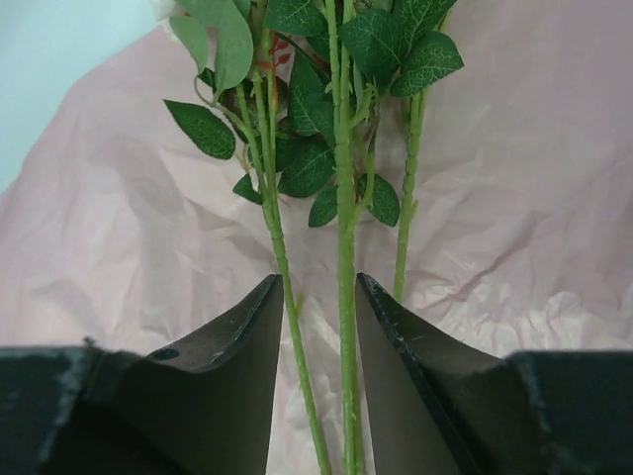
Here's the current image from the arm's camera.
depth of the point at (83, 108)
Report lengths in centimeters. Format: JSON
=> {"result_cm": 28.4}
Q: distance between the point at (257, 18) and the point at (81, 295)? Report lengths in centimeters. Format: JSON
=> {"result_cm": 21.1}
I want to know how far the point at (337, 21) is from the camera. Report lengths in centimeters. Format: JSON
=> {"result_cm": 19.5}
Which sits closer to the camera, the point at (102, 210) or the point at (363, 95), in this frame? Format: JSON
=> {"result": "point at (363, 95)"}
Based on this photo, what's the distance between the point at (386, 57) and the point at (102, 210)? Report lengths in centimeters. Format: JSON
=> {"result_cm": 21.1}
